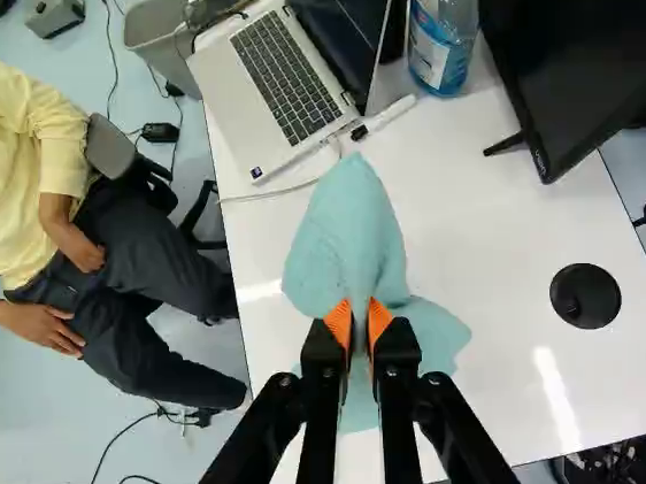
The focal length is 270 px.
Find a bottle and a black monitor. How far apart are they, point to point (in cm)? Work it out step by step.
Bottle: at (441, 44), depth ~ 35.5 cm
Black monitor: at (586, 55), depth ~ 24.5 cm
Gap across the image ~ 13.8 cm
Depth gap = 35.5 - 24.5 = 11.0 cm
Straight-line distance = sqrt(gap across the image**2 + depth gap**2) = sqrt(13.8**2 + 11.0**2) = 17.6 cm
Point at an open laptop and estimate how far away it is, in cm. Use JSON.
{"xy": [272, 91], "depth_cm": 47.8}
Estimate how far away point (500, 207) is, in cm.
40.3
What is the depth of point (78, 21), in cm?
166.8
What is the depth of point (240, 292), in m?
0.435
